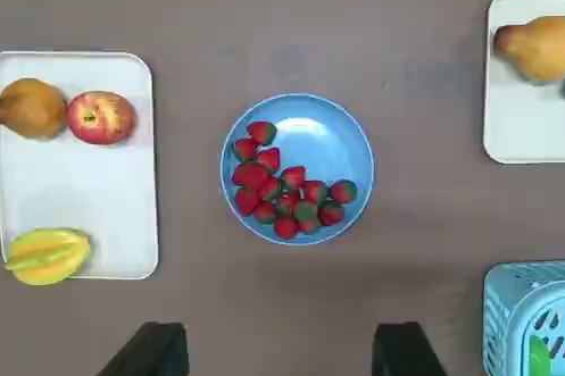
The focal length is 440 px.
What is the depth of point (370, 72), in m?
0.569
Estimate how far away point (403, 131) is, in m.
0.580
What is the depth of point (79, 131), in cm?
53.2
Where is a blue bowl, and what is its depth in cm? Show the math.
Pixel: (320, 138)
Edges: (221, 169), (373, 169)
Apparent size = 373 - 221 = 152 px
Real size: about 19.8 cm
Depth = focal length * real size / apparent size = 440 * 19.8 / 152 = 57.3 cm
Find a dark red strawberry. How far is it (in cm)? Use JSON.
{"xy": [246, 200], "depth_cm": 57.1}
